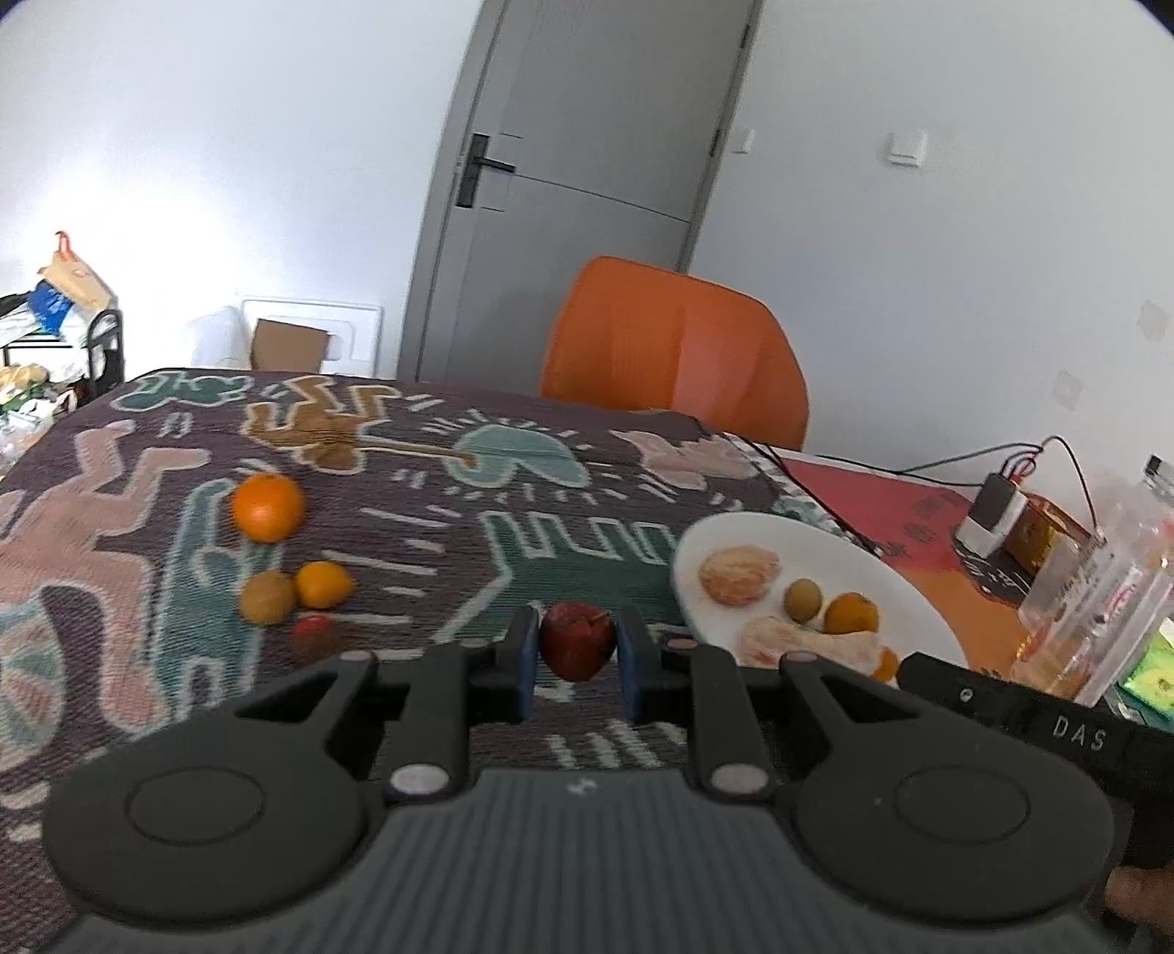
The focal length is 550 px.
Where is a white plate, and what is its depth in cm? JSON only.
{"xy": [910, 624], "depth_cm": 31.5}
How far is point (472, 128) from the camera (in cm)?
133.0
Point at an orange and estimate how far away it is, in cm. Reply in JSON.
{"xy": [266, 505], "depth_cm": 26.0}
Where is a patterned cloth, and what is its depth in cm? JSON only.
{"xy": [462, 508], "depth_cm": 35.2}
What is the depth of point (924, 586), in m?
0.445
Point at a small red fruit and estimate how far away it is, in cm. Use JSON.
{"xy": [577, 637], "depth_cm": 13.0}
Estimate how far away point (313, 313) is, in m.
1.466
